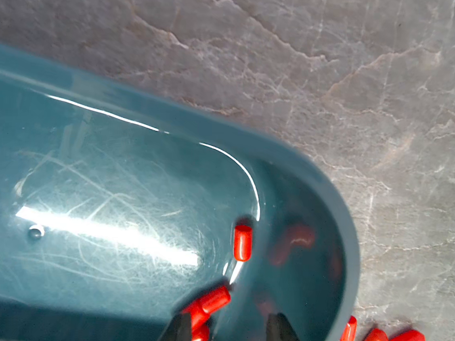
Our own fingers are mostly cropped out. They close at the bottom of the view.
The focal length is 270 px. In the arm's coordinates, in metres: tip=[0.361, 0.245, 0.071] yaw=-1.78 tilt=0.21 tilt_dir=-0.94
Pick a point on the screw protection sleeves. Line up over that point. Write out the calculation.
Screw protection sleeves: pixel (242, 241)
Where the gripper would land: (213, 244)
Offset right in the image ≈ 0.016 m
Offset up in the image ≈ 0.003 m
Image right, in the arm's axes = (cos(yaw), sin(yaw)) = (cos(-1.78), sin(-1.78)) = (-0.208, -0.978)
Image up, in the arm's axes = (-sin(yaw), cos(yaw)) = (0.978, -0.208)
Move = offset right · image right + offset up · image up = 0.016 · (-0.208, -0.978) + 0.003 · (0.978, -0.208) = (0.000, -0.016) m
New position = tip + move = (0.361, 0.245) + (0.000, -0.016) = (0.361, 0.229) m
Distance to move = √(0.000² + (-0.016)²) = 0.016 m
Lined up before moving (within 0.02 m)? 0.016 < 0.02, so yes
